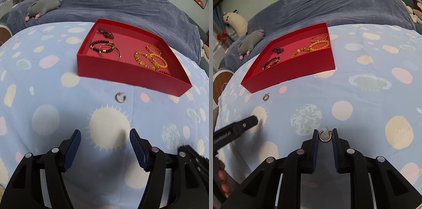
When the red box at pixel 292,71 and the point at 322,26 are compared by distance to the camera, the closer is the red box at pixel 292,71.
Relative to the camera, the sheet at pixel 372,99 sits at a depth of 13.0 cm.
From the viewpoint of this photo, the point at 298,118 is 15.3 cm away.
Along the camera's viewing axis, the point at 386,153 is 8.9 cm out.
